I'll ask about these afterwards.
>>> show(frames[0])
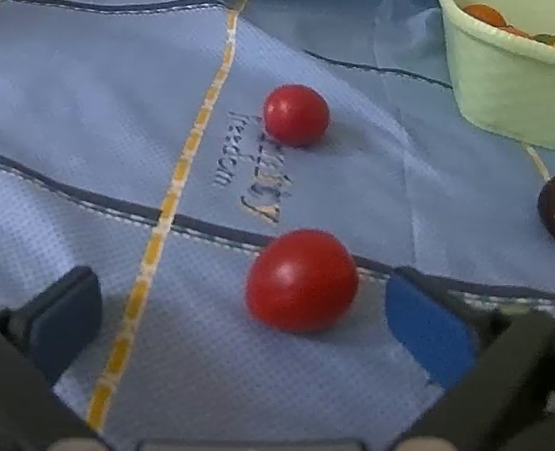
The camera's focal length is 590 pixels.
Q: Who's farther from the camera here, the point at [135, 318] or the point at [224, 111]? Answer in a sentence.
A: Comparing how far the point at [135, 318] and the point at [224, 111] are from the camera, the farther is the point at [224, 111].
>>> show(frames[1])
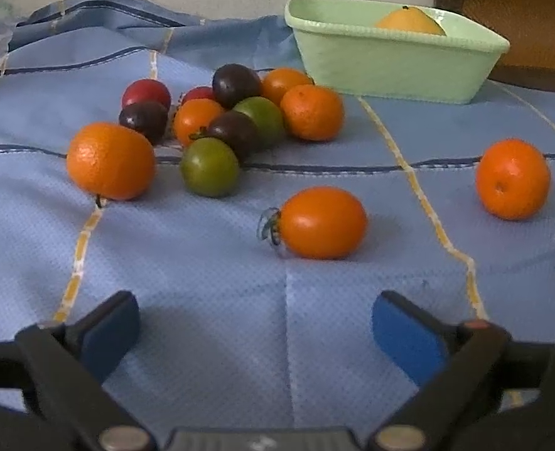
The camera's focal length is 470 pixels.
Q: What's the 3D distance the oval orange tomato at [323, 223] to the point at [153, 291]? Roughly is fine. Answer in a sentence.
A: The actual distance between the oval orange tomato at [323, 223] and the point at [153, 291] is close to 7 centimetres.
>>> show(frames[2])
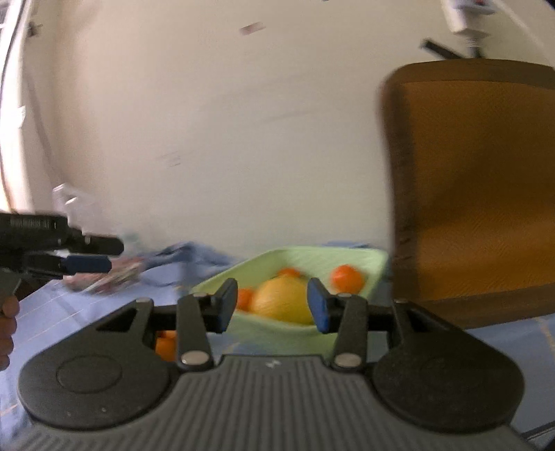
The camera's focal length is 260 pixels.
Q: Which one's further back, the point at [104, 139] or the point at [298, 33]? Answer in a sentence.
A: Between the point at [104, 139] and the point at [298, 33], the greater distance from the camera belongs to the point at [104, 139].
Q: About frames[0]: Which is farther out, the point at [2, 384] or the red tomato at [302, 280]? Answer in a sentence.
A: Between the point at [2, 384] and the red tomato at [302, 280], the object deeper in the scene is the red tomato at [302, 280].
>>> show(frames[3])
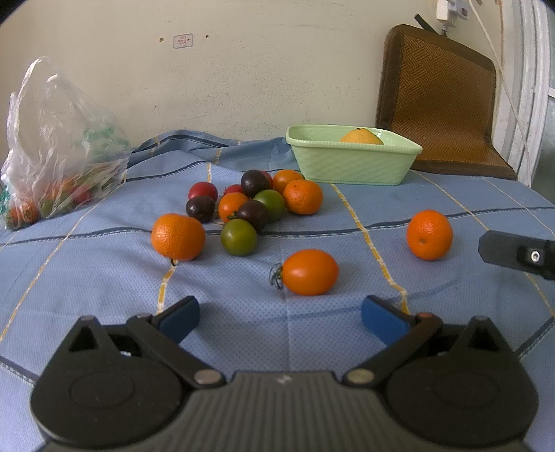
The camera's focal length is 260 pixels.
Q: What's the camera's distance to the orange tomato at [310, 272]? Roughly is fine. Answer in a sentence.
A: The camera depth at the orange tomato at [310, 272] is 15 centimetres.
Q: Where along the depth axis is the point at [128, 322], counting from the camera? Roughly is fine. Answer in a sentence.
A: The camera is separated from the point at [128, 322] by 8 centimetres.
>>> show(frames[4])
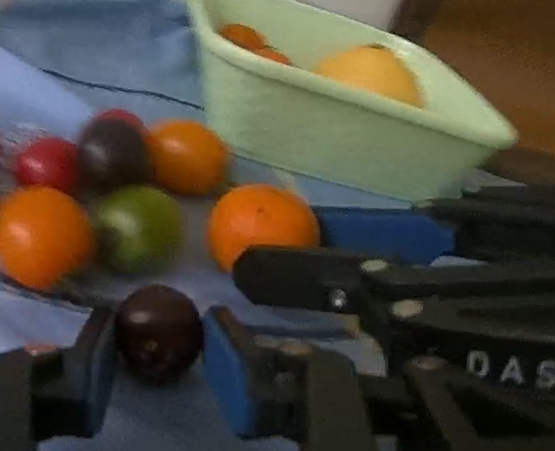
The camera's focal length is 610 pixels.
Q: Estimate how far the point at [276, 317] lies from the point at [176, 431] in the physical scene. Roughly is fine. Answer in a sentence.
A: Taking depth into account, the point at [176, 431] and the point at [276, 317] are 6 centimetres apart.
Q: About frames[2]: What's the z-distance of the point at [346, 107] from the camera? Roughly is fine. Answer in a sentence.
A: The camera depth at the point at [346, 107] is 30 centimetres.
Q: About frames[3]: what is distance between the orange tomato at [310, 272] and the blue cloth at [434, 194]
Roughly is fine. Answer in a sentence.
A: The orange tomato at [310, 272] and the blue cloth at [434, 194] sit about 23 centimetres from each other.
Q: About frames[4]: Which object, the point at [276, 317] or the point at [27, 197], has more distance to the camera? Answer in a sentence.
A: Of the point at [276, 317] and the point at [27, 197], the more distant from the viewpoint is the point at [276, 317].
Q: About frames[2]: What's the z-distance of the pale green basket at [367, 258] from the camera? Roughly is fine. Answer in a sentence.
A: The camera's distance to the pale green basket at [367, 258] comes out to 29 centimetres.
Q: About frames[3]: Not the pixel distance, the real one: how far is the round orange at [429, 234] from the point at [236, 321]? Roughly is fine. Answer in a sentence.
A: The direct distance between the round orange at [429, 234] and the point at [236, 321] works out to 15 centimetres.
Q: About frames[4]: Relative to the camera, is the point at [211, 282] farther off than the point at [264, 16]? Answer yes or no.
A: No
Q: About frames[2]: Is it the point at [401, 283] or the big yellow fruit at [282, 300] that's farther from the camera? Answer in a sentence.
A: As for the point at [401, 283] and the big yellow fruit at [282, 300], the farther away is the point at [401, 283].
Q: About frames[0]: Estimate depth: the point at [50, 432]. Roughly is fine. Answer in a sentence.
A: The z-distance from the camera to the point at [50, 432] is 7 centimetres.
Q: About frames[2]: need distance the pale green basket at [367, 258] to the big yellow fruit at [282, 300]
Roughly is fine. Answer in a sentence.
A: Measured point to point, the pale green basket at [367, 258] and the big yellow fruit at [282, 300] are 13 centimetres apart.
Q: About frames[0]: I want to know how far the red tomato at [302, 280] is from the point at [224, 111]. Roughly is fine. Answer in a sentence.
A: Going straight from the red tomato at [302, 280] to the point at [224, 111] covers 12 centimetres.
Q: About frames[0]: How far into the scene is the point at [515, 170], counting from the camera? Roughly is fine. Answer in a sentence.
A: The z-distance from the camera to the point at [515, 170] is 25 centimetres.
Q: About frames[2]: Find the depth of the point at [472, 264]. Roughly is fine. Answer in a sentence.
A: The distance between the lens and the point at [472, 264] is 25 centimetres.
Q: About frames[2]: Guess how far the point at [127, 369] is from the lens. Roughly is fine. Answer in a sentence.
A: The distance between the lens and the point at [127, 369] is 5 centimetres.
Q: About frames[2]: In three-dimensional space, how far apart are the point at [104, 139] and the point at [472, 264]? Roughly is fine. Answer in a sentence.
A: From the point at [104, 139] to the point at [472, 264] it is 76 centimetres.
